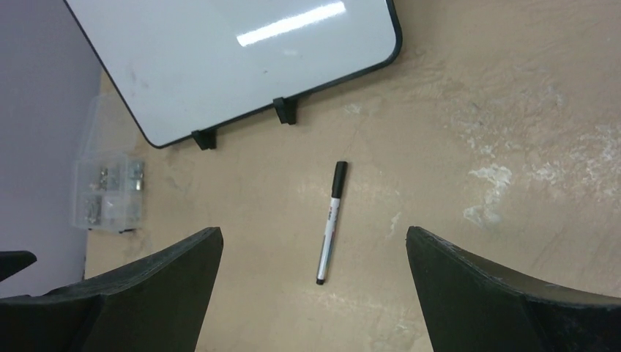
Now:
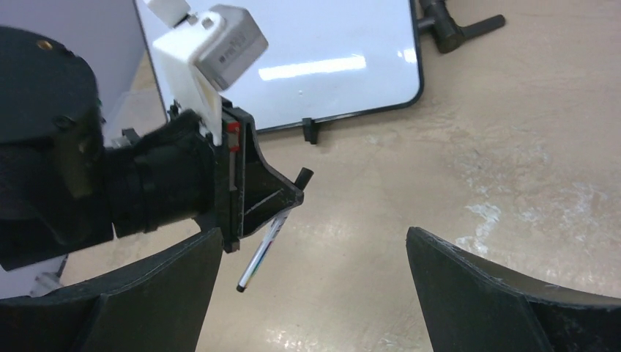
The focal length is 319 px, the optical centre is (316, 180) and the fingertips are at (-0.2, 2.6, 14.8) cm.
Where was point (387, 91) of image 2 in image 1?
[363, 49]
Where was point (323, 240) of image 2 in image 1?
[321, 229]
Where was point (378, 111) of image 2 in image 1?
[355, 76]
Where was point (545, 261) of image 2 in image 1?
[569, 224]
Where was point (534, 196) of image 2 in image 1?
[550, 148]
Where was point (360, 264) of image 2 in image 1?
[363, 250]
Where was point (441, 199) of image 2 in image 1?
[441, 167]
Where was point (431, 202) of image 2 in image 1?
[430, 172]
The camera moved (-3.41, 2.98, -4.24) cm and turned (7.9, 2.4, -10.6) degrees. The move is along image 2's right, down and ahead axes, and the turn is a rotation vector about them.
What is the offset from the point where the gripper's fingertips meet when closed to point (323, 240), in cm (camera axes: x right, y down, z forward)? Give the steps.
Same point in image 1: (321, 229)
Lens distortion: small
Without the rotation = (321, 229) rotated by (-7.9, -2.4, 10.6) degrees = (294, 274)
Disparity in y = 274 - 240 = 34 px
Pixels from centre = 274 - 180 = 94 px
Depth = (focal length · move down - pixels from centre · move ahead) / disparity = (319 · 2.98 - 94 · (-4.24)) / 34 = (950.62 - (-398.56)) / 34 = 1349.18 / 34 = 39.7 cm
Right of the camera = (x - centre x) · depth / focal length = (323 - 316) · 39.7 / 319 = 0.9 cm
Down from the camera = (y - centre y) · depth / focal length = (240 - 180) · 39.7 / 319 = 7.5 cm
From the fingertips = (right, down, depth) - fingertips = (0.9, 7.5, 39.7) - (-0.2, 2.6, 14.8) = (1.1, 4.9, 24.9) cm
Between the fingers? no
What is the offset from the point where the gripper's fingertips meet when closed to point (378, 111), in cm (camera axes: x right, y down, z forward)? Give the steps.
Same point in image 1: (355, 76)
Lens distortion: small
Without the rotation = (355, 76) rotated by (-7.9, -2.4, 10.6) degrees = (354, 130)
Disparity in x = 354 - 378 = -24 px
Pixels from centre = 354 - 316 = 38 px
Depth = (focal length · move right - pixels from centre · move ahead) / disparity = (319 · (-3.41) - 38 · (-4.24)) / (-24) = (-1087.79 - (-161.12)) / (-24) = -926.67 / (-24) = 38.6 cm
Right of the camera = (x - centre x) · depth / focal length = (378 - 316) · 38.6 / 319 = 7.5 cm
Down from the camera = (y - centre y) · depth / focal length = (111 - 180) · 38.6 / 319 = -8.3 cm
From the fingertips = (right, down, depth) - fingertips = (7.5, -8.3, 38.6) - (-0.2, 2.6, 14.8) = (7.7, -10.9, 23.8) cm
Between the fingers? no
